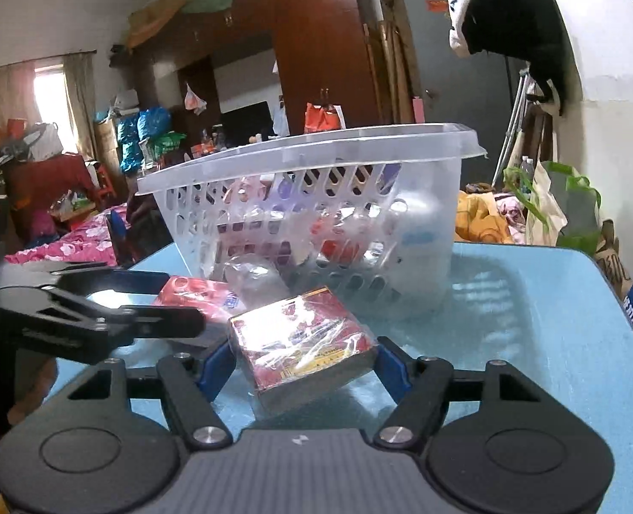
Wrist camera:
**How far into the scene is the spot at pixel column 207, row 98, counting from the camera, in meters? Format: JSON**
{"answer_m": 3.006}

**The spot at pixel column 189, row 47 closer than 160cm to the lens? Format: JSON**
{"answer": false}

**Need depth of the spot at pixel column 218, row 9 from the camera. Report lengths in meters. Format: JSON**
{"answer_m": 2.133}

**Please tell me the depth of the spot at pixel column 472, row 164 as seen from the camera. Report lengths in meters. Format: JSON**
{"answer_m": 2.306}

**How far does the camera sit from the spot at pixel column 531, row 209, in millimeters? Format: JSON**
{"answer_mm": 599}

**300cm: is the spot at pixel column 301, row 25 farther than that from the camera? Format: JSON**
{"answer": false}

